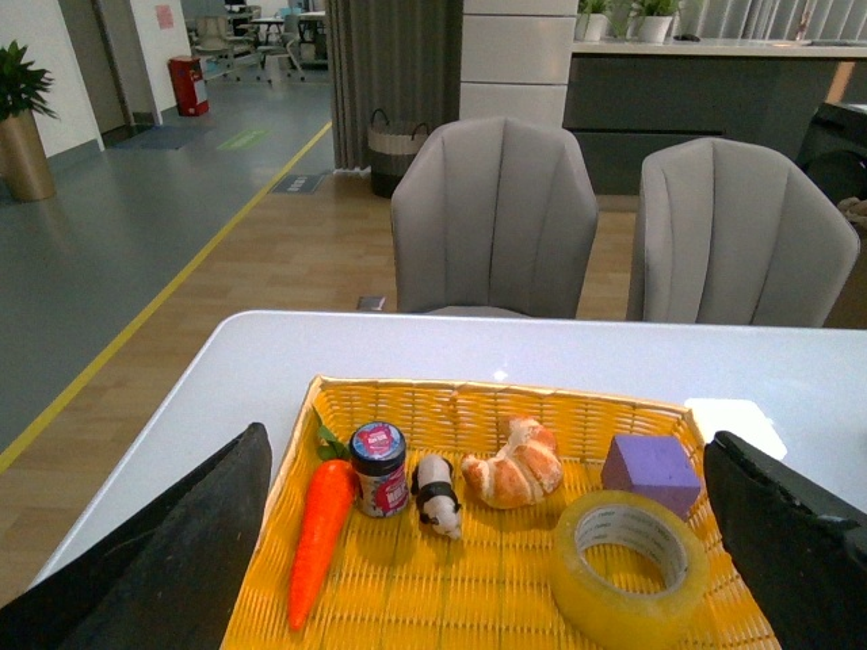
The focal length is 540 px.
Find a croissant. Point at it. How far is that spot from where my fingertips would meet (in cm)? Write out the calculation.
Where the fingertips would meet: pixel (479, 446), depth ≈ 10.2 cm
Croissant: pixel (524, 470), depth ≈ 47.9 cm
Forward = object depth - fingertip depth = 47.9 - 10.2 = 37.7 cm
Right of the fingertips ≈ 7.3 cm
Down from the fingertips ≈ 10.1 cm
Distance = √(forward² + right² + down²) = √(37.7² + 7.3² + 10.1²) = 39.7 cm
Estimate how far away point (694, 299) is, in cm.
102.6
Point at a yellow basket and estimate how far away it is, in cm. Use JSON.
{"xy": [404, 588], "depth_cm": 43.1}
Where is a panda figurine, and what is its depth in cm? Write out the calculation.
Position in the image: (438, 504)
Edges: (426, 455), (443, 533)
Apparent size = √((443 - 426)² + (533 - 455)²) = 80 px
Actual size ≈ 7.2 cm
Depth = focal length × actual size / apparent size = 540 × 7.2 / 80 = 48.6 cm
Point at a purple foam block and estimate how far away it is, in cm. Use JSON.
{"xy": [648, 466], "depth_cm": 46.5}
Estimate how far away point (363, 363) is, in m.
0.724
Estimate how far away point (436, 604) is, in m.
0.421
